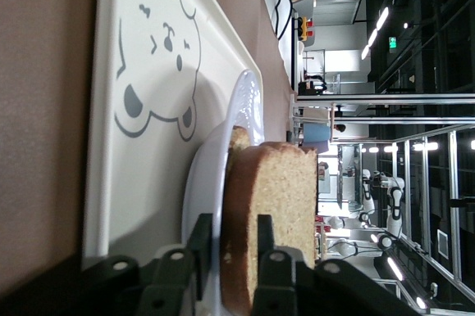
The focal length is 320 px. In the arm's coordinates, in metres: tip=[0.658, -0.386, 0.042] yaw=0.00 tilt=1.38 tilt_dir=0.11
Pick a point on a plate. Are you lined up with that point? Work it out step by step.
Plate: pixel (204, 189)
Where the gripper would land if it went straight down: (233, 243)
Gap right in the image ≈ 0.006 m (as if seen from straight overhead; perspective puts the point's pixel left of the landing spot)
Gap up in the image ≈ 0.026 m
Image right, in the arm's axes = (cos(yaw), sin(yaw)) = (cos(0.00), sin(0.00)) = (1.000, 0.000)
Image up, in the arm's axes = (-sin(yaw), cos(yaw)) = (0.000, 1.000)
Move = gap right · image right + gap up · image up = 0.006 · (1.000, 0.000) + 0.026 · (0.000, 1.000) = (0.006, 0.026) m
New position = tip + move = (0.658, -0.386) + (0.006, 0.026) = (0.664, -0.360) m
Length of the move = √(0.006² + 0.026²) = 0.027 m
Lined up (within 0.02 m)? 0.027 ≥ 0.02, so no
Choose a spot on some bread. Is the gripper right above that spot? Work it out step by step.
Bread: pixel (271, 178)
Where the gripper would land if it went straight down: (233, 243)
Gap right in the image ≈ 0.032 m
Gap up in the image ≈ 0.029 m
Image right, in the arm's axes = (cos(yaw), sin(yaw)) = (cos(0.00), sin(0.00)) = (1.000, 0.000)
Image up, in the arm's axes = (-sin(yaw), cos(yaw)) = (0.000, 1.000)
Move = gap right · image right + gap up · image up = 0.032 · (1.000, 0.000) + 0.029 · (0.000, 1.000) = (0.032, 0.029) m
New position = tip + move = (0.658, -0.386) + (0.032, 0.029) = (0.690, -0.357) m
Length of the move = √(0.032² + 0.029²) = 0.043 m
Lined up (within 0.02 m)? 0.043 ≥ 0.02, so no
